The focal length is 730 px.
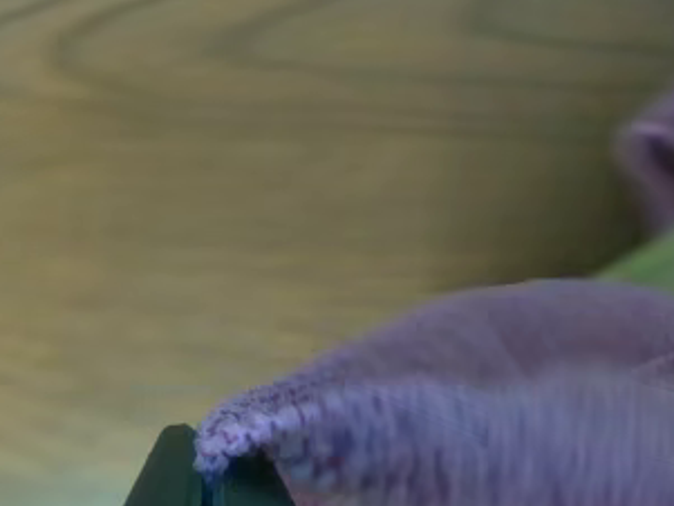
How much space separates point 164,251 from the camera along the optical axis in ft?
1.255

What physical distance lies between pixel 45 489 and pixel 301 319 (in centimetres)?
16.2

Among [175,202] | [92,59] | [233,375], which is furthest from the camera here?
[92,59]

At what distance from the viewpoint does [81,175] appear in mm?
400

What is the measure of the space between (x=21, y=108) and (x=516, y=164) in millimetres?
284

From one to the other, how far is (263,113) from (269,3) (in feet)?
0.220

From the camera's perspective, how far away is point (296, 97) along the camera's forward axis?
0.389 m

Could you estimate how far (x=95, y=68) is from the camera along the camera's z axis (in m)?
0.414

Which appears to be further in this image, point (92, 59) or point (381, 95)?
point (92, 59)

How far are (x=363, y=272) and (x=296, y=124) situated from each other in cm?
8.7

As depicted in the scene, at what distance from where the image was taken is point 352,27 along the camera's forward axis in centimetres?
39.3

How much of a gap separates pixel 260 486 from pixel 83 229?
13.67 inches

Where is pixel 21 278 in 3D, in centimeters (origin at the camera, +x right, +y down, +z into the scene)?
(-18.0, 1.5, 39.2)

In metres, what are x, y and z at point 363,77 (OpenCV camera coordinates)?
(0.013, -0.093, 0.386)

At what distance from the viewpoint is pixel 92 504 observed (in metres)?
0.360

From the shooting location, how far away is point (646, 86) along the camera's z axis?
0.364 metres

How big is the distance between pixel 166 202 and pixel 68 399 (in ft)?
0.389

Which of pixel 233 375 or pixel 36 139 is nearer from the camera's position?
pixel 233 375

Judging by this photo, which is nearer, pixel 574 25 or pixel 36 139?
pixel 574 25

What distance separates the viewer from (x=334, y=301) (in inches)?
14.35

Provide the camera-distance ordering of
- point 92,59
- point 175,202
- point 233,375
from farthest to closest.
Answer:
point 92,59
point 175,202
point 233,375

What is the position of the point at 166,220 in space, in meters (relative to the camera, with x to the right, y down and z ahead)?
(-0.093, -0.018, 0.386)

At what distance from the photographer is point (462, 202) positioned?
1.198 feet
